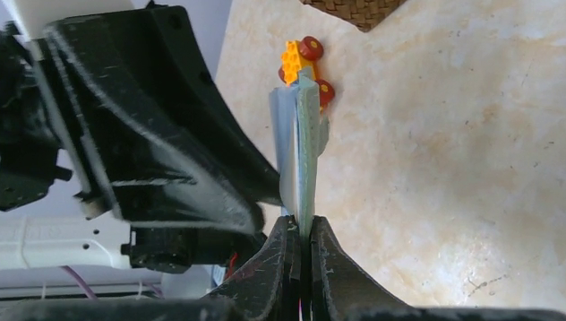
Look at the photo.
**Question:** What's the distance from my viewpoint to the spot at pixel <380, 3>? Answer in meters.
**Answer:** Roughly 0.347 meters

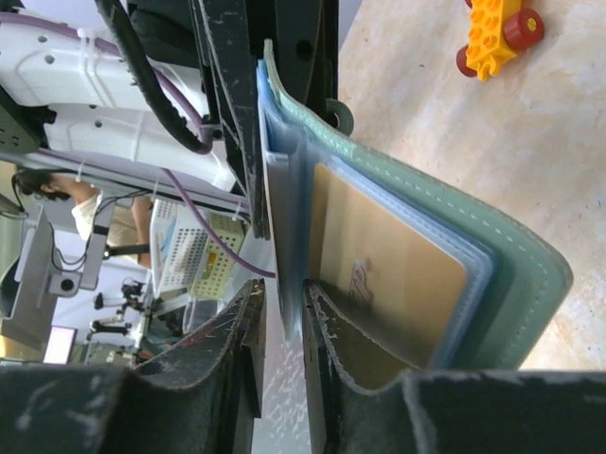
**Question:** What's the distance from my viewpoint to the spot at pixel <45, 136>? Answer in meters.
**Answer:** Roughly 0.395 meters

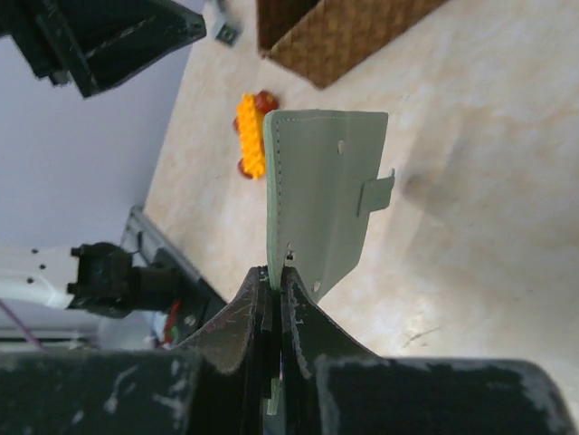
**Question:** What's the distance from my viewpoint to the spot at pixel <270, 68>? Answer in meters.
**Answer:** Roughly 0.495 meters

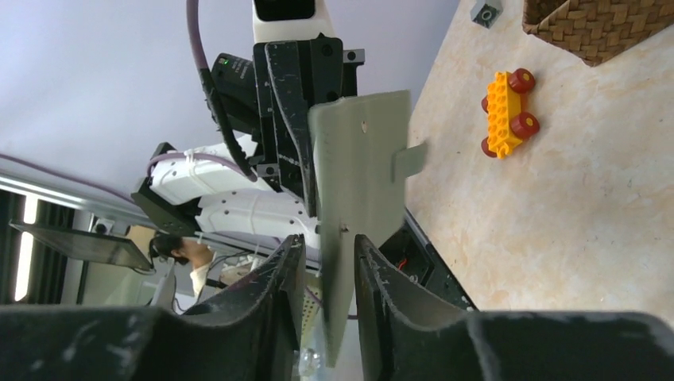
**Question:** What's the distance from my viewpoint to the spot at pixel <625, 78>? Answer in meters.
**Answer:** Roughly 0.284 meters

